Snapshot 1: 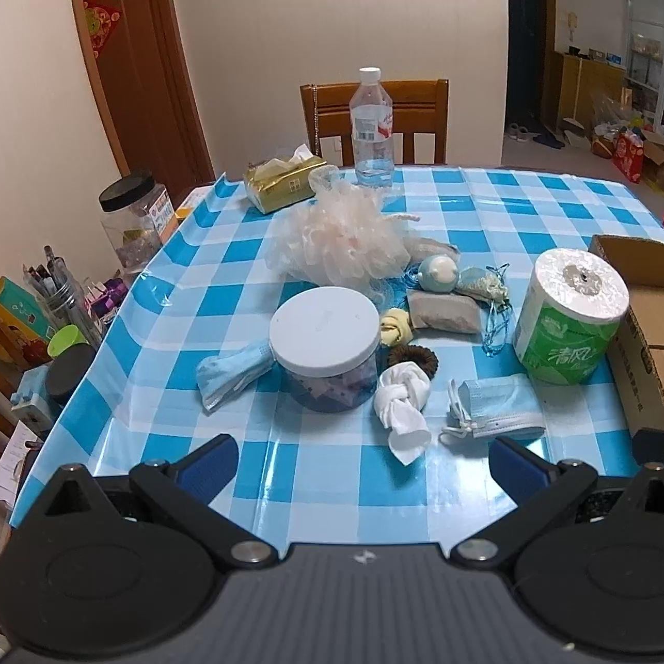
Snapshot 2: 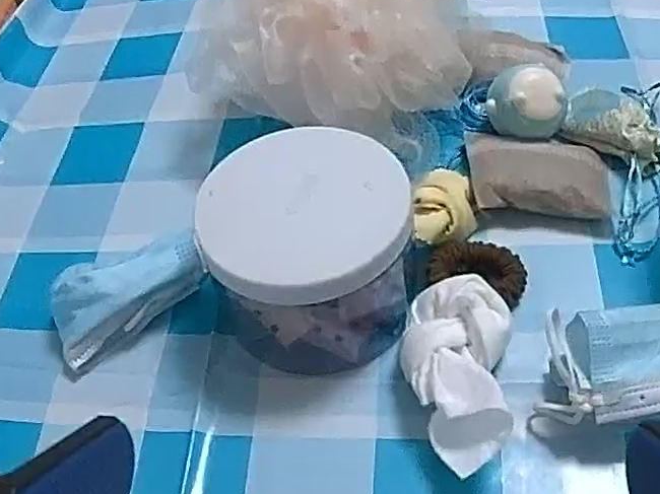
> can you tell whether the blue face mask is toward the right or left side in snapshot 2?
right
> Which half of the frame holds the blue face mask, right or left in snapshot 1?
right
